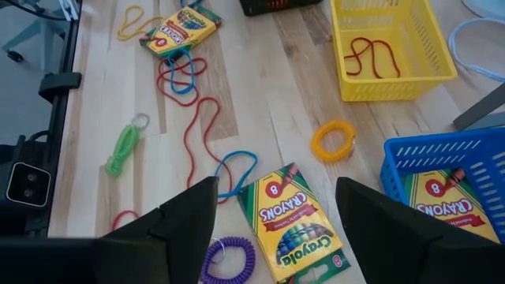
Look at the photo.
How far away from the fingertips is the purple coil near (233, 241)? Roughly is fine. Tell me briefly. The straight-line distance between the gripper tips and the purple coil near (233, 241) is 7 inches.
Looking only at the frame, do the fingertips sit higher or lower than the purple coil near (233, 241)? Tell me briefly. In the frame, the fingertips appear higher than the purple coil near (233, 241).
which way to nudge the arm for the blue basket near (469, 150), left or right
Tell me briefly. The blue basket near (469, 150) lies to the gripper's right.
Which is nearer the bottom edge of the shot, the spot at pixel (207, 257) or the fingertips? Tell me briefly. The spot at pixel (207, 257) is nearer the bottom of the shot than the fingertips.
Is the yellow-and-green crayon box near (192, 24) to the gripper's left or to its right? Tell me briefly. Measured against the claw, the yellow-and-green crayon box near (192, 24) lies left.
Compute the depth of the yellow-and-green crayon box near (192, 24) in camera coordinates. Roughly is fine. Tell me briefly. In this image, the depth of the yellow-and-green crayon box near (192, 24) is roughly 16 inches.
